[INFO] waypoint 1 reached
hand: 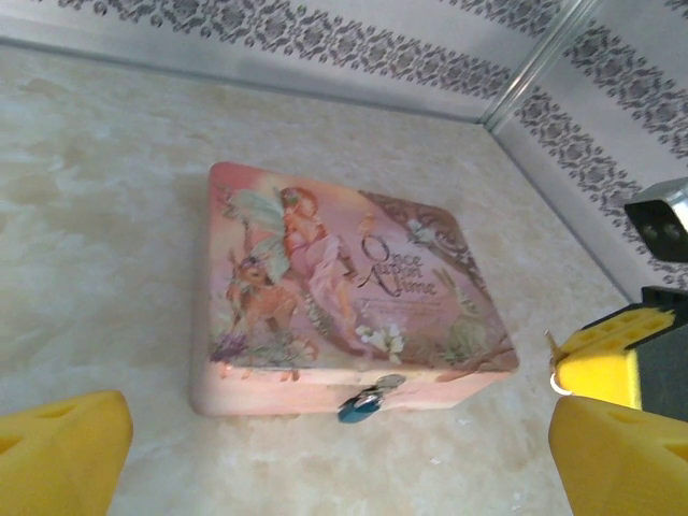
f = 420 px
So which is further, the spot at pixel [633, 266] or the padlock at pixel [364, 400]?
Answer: The spot at pixel [633, 266], I'd say.
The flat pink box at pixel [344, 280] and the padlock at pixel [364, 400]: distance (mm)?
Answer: That's roughly 89 mm.
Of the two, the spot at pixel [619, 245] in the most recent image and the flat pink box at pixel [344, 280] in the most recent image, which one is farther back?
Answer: The farther one is the spot at pixel [619, 245] in the most recent image.
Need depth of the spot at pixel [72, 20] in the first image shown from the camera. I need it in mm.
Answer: About 473 mm.
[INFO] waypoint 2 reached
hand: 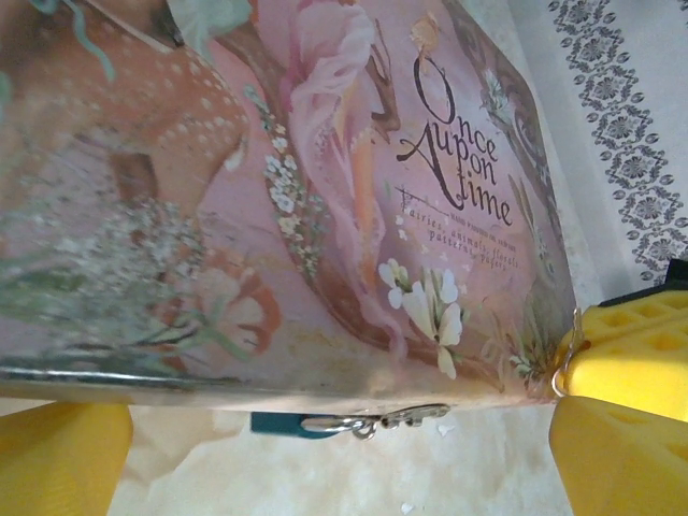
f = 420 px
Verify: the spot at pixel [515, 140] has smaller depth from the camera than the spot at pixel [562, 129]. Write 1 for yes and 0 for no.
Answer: 1
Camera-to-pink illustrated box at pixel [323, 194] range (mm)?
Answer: The depth is 97 mm.
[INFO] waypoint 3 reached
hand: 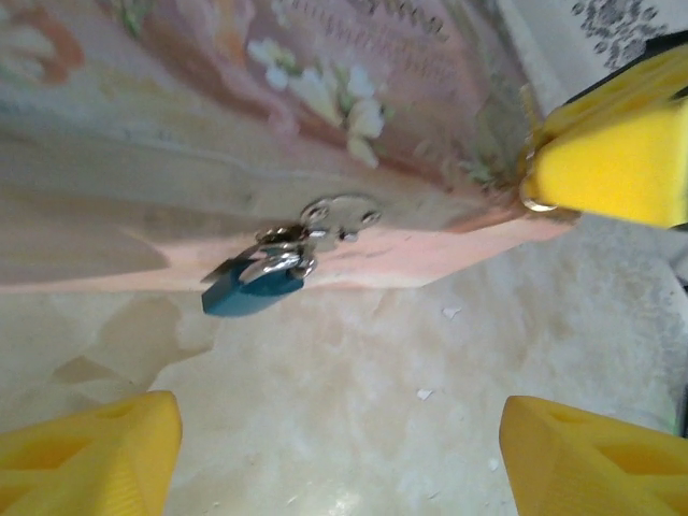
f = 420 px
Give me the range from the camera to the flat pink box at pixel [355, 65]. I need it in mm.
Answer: Somewhere near 110 mm.
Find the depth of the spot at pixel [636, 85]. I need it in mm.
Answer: Around 124 mm.
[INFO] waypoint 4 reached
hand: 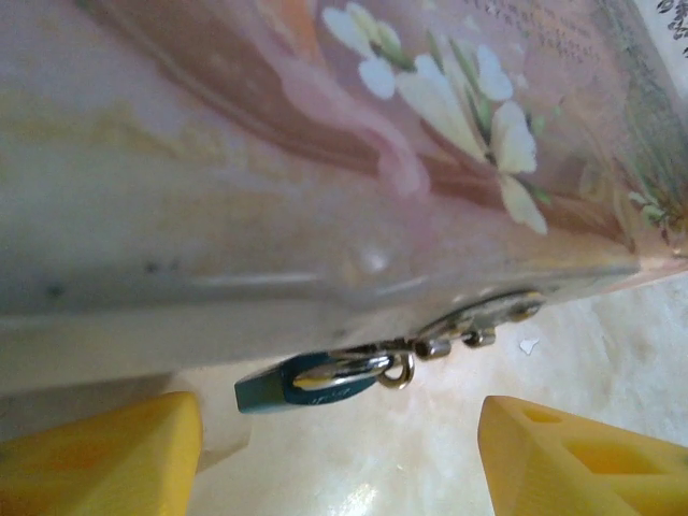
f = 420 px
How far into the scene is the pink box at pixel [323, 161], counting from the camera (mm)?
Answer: Approximately 38 mm.
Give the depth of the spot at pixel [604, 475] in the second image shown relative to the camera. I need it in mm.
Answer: Depth: 77 mm.
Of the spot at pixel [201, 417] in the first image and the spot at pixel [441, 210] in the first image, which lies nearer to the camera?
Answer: The spot at pixel [201, 417] in the first image is in front.
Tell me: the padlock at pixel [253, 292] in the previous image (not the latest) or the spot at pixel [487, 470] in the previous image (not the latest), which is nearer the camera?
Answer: The padlock at pixel [253, 292] in the previous image (not the latest) is nearer the lens.
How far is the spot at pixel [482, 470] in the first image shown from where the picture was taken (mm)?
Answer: Roughly 363 mm from the viewpoint.
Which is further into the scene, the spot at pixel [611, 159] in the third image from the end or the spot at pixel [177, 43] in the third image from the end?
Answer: The spot at pixel [611, 159] in the third image from the end, by depth.
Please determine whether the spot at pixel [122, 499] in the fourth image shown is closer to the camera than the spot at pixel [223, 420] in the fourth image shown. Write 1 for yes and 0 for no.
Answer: 1
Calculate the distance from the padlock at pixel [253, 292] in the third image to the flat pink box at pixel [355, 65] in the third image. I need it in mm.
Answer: 69 mm or so.
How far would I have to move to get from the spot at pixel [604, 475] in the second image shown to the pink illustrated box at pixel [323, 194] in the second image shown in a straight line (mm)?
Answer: Best guess: 79 mm.
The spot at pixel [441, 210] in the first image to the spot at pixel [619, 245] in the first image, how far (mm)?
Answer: It comes to 482 mm.
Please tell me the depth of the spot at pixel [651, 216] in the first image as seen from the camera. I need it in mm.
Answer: That's 230 mm.
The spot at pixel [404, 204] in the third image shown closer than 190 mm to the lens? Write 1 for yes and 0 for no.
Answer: 1
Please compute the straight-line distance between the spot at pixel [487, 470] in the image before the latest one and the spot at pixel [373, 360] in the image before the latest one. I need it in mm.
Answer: Looks like 84 mm.
